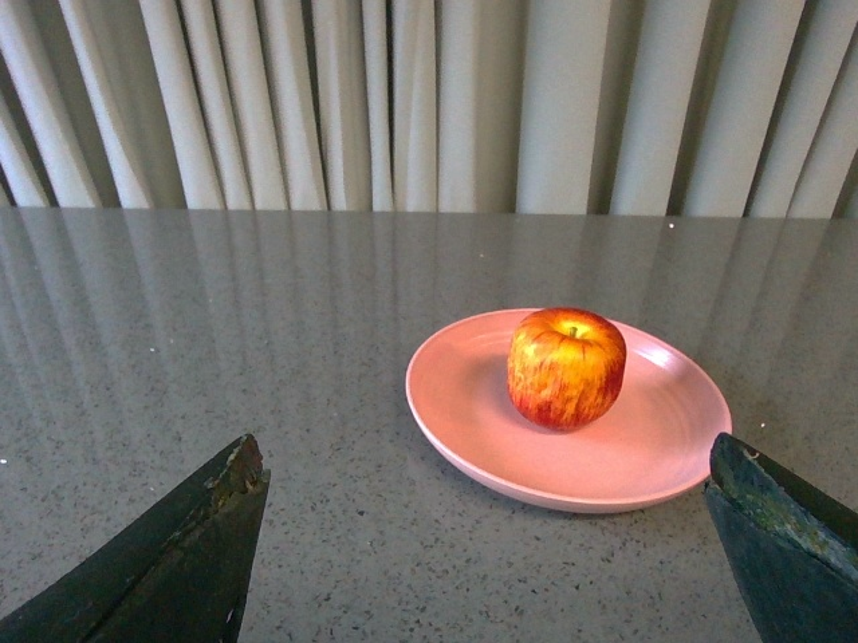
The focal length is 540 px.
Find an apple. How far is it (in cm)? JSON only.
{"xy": [566, 367], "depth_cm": 29.1}
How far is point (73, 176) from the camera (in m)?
0.700
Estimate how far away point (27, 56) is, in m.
0.617
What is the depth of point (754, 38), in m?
0.604
